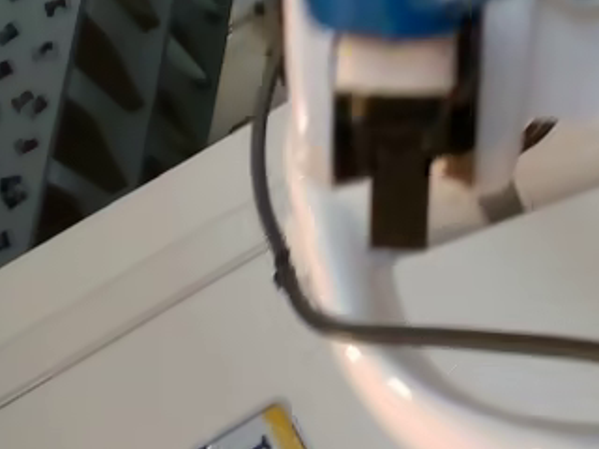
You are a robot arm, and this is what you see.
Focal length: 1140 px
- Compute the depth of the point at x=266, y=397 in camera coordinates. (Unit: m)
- roughly 1.53m
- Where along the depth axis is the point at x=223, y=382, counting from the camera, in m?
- roughly 1.55m
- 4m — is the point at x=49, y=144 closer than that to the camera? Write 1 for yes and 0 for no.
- 1
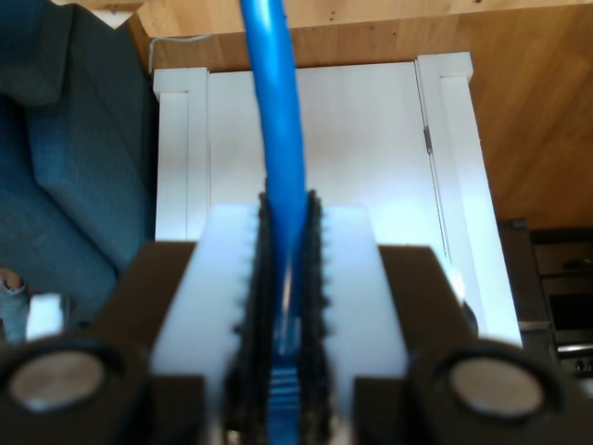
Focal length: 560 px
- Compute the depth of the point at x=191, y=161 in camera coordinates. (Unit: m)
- roughly 1.55m
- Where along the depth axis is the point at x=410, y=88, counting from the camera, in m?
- roughly 1.72m
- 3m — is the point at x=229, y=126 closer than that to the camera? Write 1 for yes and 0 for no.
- 1
